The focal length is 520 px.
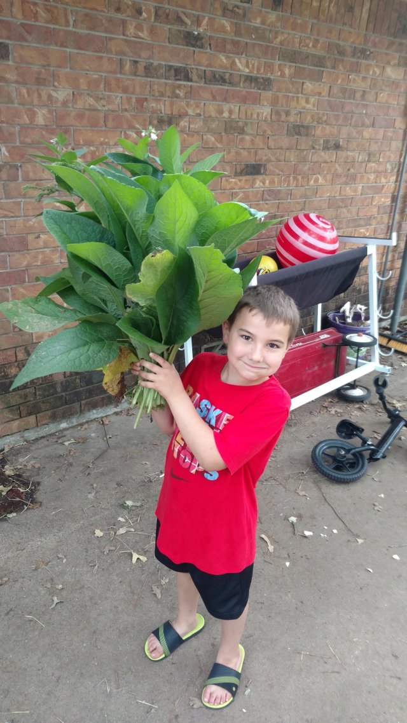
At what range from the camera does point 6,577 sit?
2512 millimetres

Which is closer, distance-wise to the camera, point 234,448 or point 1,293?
point 234,448

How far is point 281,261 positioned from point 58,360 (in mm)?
3159

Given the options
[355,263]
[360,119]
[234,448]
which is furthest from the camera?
[360,119]

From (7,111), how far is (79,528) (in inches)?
92.9

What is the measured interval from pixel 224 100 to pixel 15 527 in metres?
3.34

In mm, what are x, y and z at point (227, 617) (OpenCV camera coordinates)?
(86, 919, 1855)

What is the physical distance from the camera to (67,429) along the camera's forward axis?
3760 millimetres

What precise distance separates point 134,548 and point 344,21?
480 centimetres

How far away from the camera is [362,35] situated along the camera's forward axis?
4.89 m

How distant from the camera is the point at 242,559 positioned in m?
1.79

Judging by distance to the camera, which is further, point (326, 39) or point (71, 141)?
point (326, 39)

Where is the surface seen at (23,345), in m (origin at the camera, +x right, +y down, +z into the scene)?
(-1.17, -0.11, 3.36)

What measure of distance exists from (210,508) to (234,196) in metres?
3.17

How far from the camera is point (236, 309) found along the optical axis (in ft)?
5.31

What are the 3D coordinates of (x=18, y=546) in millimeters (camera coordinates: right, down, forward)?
(-965, 968, 2699)

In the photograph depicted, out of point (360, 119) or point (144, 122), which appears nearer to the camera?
point (144, 122)

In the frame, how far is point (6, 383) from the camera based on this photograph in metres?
3.39

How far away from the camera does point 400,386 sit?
16.0 ft

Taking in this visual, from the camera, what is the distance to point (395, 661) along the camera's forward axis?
2205 millimetres

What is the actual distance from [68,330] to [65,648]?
1.57 m

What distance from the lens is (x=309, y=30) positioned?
14.5ft

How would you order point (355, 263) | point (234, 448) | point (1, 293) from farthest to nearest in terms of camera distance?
1. point (355, 263)
2. point (1, 293)
3. point (234, 448)
